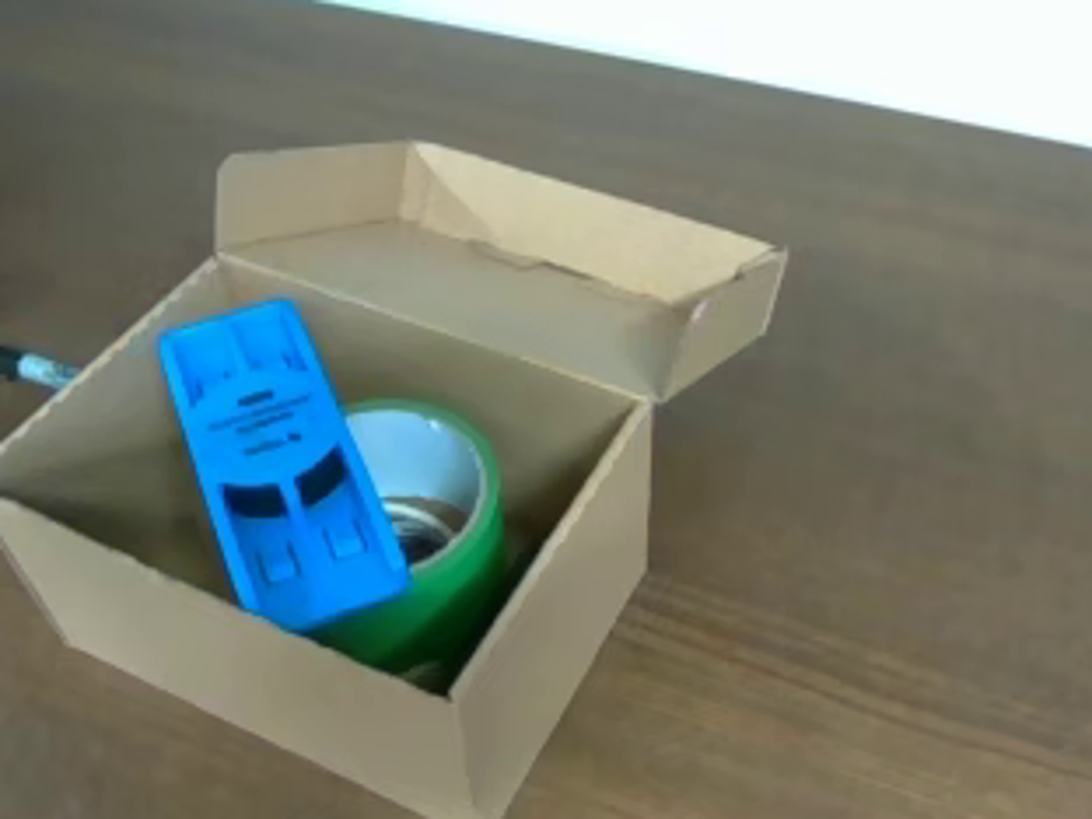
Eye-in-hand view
### I'd like to know the width of the blue case at (309, 547). Roughly is fine. Tell me briefly.
It measures about 5 centimeters.

### The green tape roll at (432, 467) or the blue case at (309, 547): which one is farther away from the camera? Tell me briefly.
The green tape roll is more distant.

